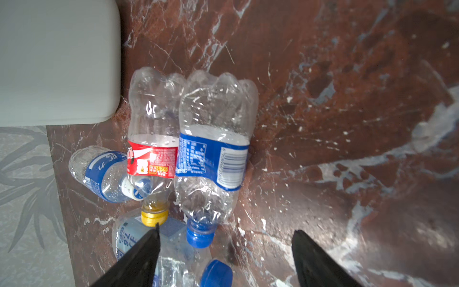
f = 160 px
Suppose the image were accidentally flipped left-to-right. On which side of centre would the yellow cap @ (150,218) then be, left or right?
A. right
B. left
A.
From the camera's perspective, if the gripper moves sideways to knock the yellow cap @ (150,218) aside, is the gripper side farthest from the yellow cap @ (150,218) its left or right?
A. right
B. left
A.
